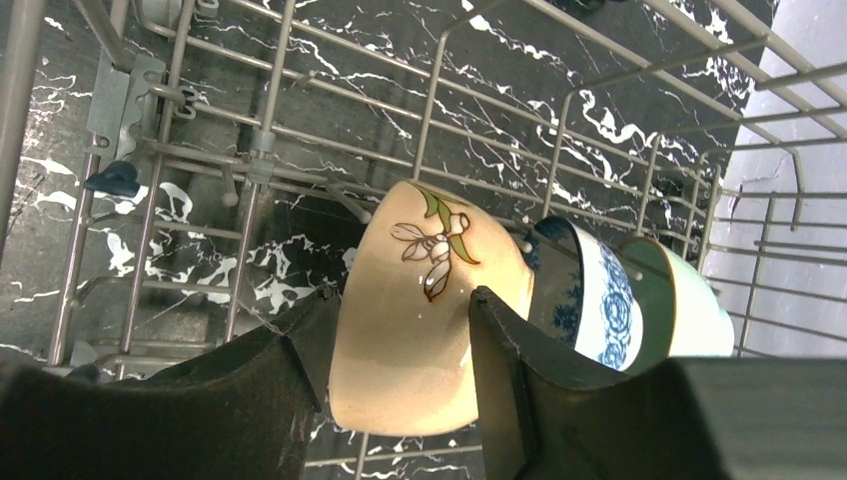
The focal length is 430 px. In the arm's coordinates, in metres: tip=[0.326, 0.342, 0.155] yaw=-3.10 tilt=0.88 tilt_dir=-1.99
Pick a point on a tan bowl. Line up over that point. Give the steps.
Tan bowl: pixel (429, 331)
Where the gripper would land: (393, 292)
Gap right in the image: about 0.010 m
Gap up in the image: about -0.014 m
Image right, in the arm's axes = (cos(yaw), sin(yaw)) = (cos(-3.10), sin(-3.10)) = (-0.999, -0.042)
Image up, in the arm's axes = (-sin(yaw), cos(yaw)) = (0.042, -0.999)
Move = gap right * image right + gap up * image up = 0.010 * (-0.999, -0.042) + (-0.014) * (0.042, -0.999) = (-0.011, 0.014) m
New position = tip + move = (0.326, 0.342) + (-0.011, 0.014) = (0.315, 0.356) m
Length of the move = sqrt((-0.011)^2 + 0.014^2) = 0.018 m
Lined up before moving (within 0.02 m)? 0.018 < 0.02, so yes
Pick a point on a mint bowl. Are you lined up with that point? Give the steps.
Mint bowl: pixel (690, 305)
Where the gripper would land: (393, 292)
Gap right in the image: about 0.192 m
Gap up in the image: about -0.030 m
Image right, in the arm's axes = (cos(yaw), sin(yaw)) = (cos(-3.10), sin(-3.10)) = (-0.999, -0.042)
Image up, in the arm's axes = (-sin(yaw), cos(yaw)) = (0.042, -0.999)
Move = gap right * image right + gap up * image up = 0.192 * (-0.999, -0.042) + (-0.030) * (0.042, -0.999) = (-0.193, 0.022) m
New position = tip + move = (0.326, 0.342) + (-0.193, 0.022) = (0.133, 0.364) m
Length of the move = sqrt((-0.193)^2 + 0.022^2) = 0.194 m
Lined up (within 0.02 m)? 0.194 >= 0.02, so no
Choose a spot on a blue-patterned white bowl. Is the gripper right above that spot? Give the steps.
Blue-patterned white bowl: pixel (593, 301)
Where the gripper would land: (393, 292)
Gap right in the image: about 0.102 m
Gap up in the image: about -0.016 m
Image right, in the arm's axes = (cos(yaw), sin(yaw)) = (cos(-3.10), sin(-3.10)) = (-0.999, -0.042)
Image up, in the arm's axes = (-sin(yaw), cos(yaw)) = (0.042, -0.999)
Move = gap right * image right + gap up * image up = 0.102 * (-0.999, -0.042) + (-0.016) * (0.042, -0.999) = (-0.103, 0.012) m
New position = tip + move = (0.326, 0.342) + (-0.103, 0.012) = (0.223, 0.354) m
Length of the move = sqrt((-0.103)^2 + 0.012^2) = 0.104 m
Lined up (within 0.02 m)? 0.104 >= 0.02, so no
